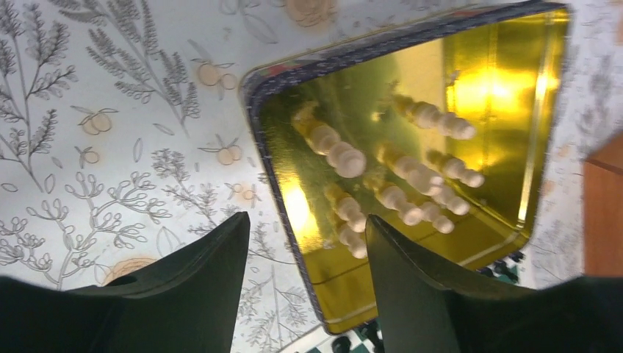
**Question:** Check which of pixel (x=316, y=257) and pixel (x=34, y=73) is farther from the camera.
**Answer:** Pixel (x=316, y=257)

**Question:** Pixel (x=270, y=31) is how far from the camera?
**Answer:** 16.7 centimetres

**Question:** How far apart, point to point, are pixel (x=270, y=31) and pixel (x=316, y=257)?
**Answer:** 15.9 centimetres

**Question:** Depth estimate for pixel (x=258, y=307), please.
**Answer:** 25.0 centimetres

